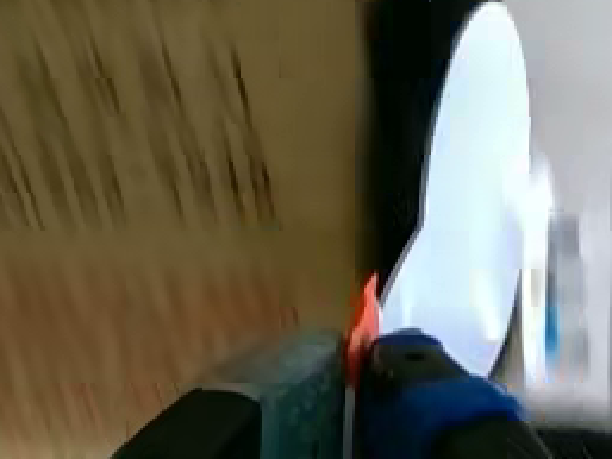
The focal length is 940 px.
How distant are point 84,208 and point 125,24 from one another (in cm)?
3.4

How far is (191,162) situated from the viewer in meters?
0.151

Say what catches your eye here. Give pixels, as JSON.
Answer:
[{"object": "white paddle", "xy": [477, 179]}]

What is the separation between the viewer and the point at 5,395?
194 mm

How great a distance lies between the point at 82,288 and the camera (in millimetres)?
172

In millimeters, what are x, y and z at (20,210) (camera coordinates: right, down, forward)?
(-48, -3, 167)

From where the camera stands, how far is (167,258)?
162 millimetres

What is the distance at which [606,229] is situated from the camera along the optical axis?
2519 millimetres

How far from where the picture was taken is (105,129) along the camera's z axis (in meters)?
0.153

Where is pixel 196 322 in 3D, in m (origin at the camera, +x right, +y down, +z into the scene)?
(-0.019, 0.016, 0.166)

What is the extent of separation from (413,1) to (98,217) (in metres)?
0.063

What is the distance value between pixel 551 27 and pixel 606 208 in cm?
58.9

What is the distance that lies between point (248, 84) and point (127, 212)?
0.034 m

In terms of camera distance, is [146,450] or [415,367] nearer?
[146,450]

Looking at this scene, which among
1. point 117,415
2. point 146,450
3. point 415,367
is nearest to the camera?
point 146,450

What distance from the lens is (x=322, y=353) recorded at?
0.116 metres

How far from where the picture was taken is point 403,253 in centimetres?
15.2

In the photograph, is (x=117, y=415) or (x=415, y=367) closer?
(x=415, y=367)
